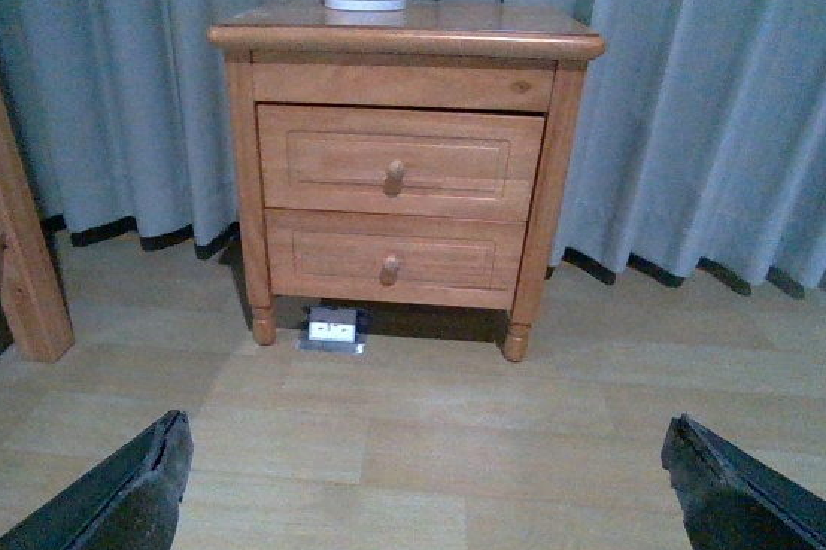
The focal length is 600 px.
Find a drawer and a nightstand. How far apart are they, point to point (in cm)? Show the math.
Drawer: at (383, 161), depth ~ 80.1 cm
Nightstand: at (404, 136), depth ~ 78.2 cm
Difference in the image plane ~ 3.9 cm
Depth difference = 80.1 - 78.2 = 1.9 cm
Total distance = sqrt(difference in the image plane**2 + depth difference**2) = sqrt(3.9**2 + 1.9**2) = 4.3 cm
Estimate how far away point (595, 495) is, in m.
0.742
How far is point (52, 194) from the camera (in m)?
1.133
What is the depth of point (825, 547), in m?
0.070
